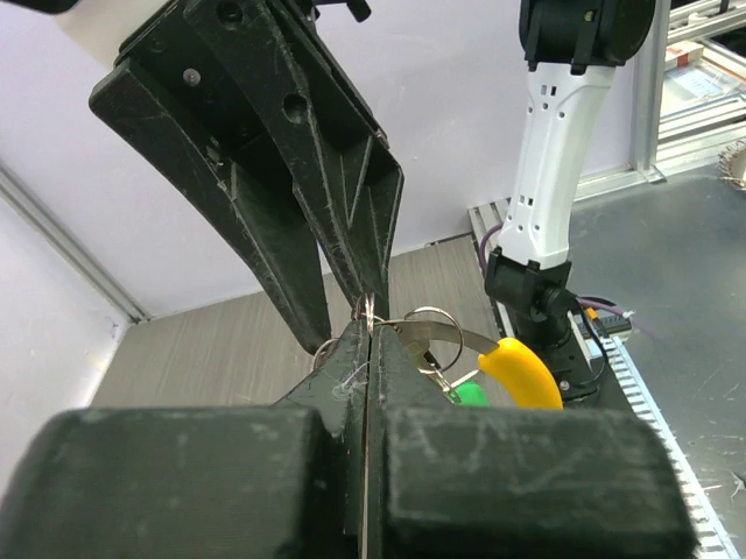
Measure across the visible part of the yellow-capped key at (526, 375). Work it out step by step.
True size ≈ 1.6 cm
Endpoints: (510, 392), (541, 361)
Size in pixels = √((541 - 510)² + (392 - 361)²) = 44 px
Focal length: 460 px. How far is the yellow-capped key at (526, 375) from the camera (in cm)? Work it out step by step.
Distance = focal length · true size / size in pixels = 460 · 1.6 / 44 = 16.7 cm
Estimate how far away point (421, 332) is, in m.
0.150
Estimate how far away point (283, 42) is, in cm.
14.3
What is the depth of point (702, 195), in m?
0.674
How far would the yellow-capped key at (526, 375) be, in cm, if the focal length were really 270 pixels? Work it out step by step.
Distance = focal length · true size / size in pixels = 270 · 1.6 / 44 = 9.8 cm
